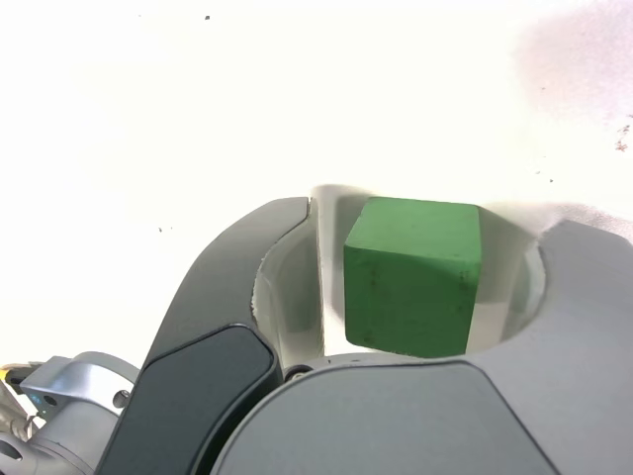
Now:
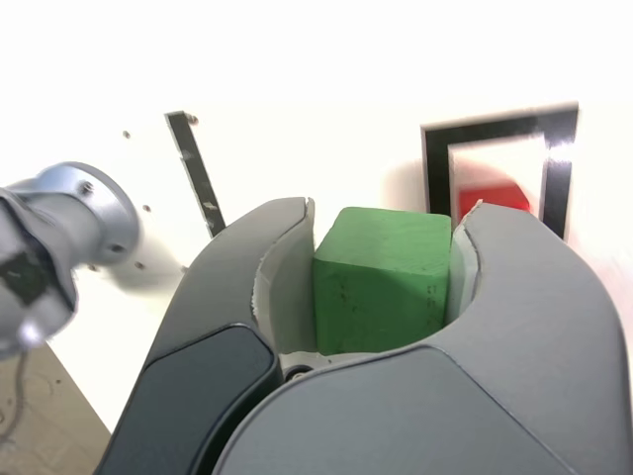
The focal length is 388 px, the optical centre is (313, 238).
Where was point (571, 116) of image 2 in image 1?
out of view
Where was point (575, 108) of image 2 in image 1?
out of view
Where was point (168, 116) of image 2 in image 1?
hidden
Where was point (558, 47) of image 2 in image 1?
out of view
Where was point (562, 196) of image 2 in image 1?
out of view
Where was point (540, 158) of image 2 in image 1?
out of view
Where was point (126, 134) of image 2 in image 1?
hidden
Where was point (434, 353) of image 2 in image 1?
on the gripper
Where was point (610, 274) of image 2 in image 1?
out of view
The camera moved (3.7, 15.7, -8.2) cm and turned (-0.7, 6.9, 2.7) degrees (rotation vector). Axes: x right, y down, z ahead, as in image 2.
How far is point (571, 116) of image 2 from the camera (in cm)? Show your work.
Match in image 1: out of view, so can't triangulate
Depth ~ 24.6 cm
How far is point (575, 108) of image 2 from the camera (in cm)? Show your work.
Match in image 1: out of view, so can't triangulate
Depth ~ 24.3 cm
